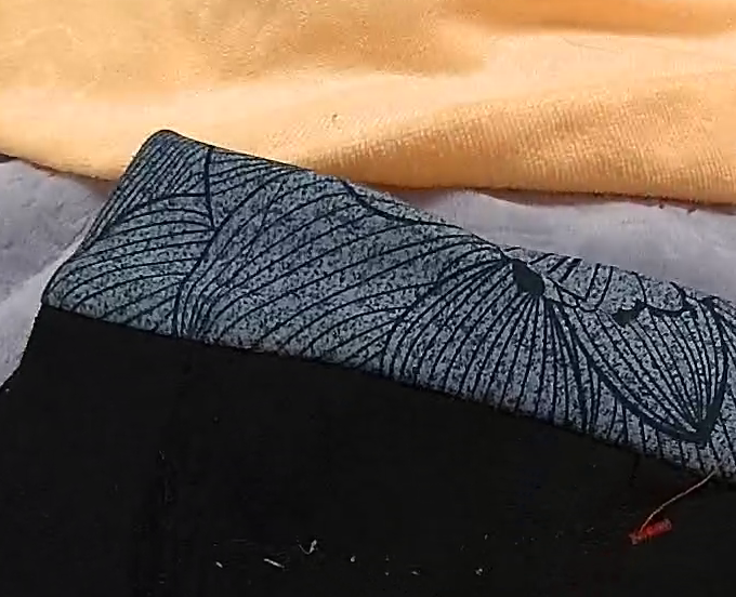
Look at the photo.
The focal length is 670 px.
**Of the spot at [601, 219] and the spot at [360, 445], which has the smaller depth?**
The spot at [360, 445] is nearer the lens.

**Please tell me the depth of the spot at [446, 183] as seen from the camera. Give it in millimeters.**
I'd estimate 181 millimetres.

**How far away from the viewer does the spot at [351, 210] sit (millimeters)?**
Roughly 135 millimetres from the viewpoint.

